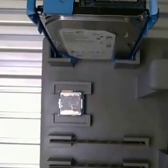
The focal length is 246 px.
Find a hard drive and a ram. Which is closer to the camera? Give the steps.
Hard drive: at (86, 34), depth: about 25.7 cm
Ram: at (98, 140), depth: about 36.4 cm
Comparison: 25.7 < 36.4
Closer to the camera: hard drive
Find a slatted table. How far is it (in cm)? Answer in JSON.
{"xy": [5, 46], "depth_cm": 37.1}
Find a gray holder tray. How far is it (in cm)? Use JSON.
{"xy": [104, 117], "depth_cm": 36.5}
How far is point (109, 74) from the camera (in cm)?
36.5
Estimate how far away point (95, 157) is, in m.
0.365
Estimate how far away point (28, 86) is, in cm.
37.1
